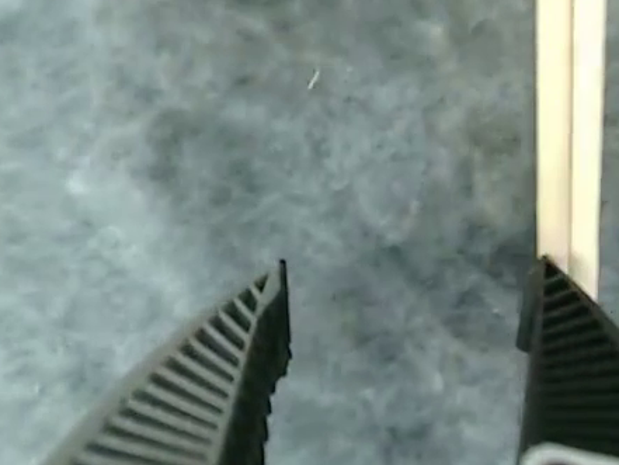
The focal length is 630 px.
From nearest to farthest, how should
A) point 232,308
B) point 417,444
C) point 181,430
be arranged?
point 181,430, point 232,308, point 417,444

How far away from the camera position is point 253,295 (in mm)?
115

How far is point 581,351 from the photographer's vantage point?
9.5 cm

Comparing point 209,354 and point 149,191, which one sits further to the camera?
point 149,191

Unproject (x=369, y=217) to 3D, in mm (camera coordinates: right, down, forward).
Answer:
(12, -3, 126)

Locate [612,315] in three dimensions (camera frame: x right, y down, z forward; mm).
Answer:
(62, 17, 126)

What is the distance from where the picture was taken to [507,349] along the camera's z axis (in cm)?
12.9

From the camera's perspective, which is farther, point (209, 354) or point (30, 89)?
point (30, 89)

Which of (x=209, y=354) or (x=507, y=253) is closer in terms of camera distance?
(x=209, y=354)

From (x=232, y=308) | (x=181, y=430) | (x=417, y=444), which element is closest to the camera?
(x=181, y=430)

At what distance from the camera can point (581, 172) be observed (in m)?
0.118

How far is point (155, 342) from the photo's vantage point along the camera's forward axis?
13.6cm

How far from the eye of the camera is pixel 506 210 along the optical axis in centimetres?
12.3

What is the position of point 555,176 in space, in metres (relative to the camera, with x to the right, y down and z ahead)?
(0.048, -0.011, 0.120)

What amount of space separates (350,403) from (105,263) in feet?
0.190

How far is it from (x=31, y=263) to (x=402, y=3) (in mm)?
90

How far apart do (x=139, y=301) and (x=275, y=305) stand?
0.034 m

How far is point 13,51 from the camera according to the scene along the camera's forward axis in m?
0.124

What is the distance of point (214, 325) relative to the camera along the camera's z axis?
108 millimetres

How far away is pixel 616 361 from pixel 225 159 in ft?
0.256

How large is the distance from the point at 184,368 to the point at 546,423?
0.053 m

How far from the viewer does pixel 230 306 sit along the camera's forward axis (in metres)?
0.112

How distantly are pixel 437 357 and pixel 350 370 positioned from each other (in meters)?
0.018
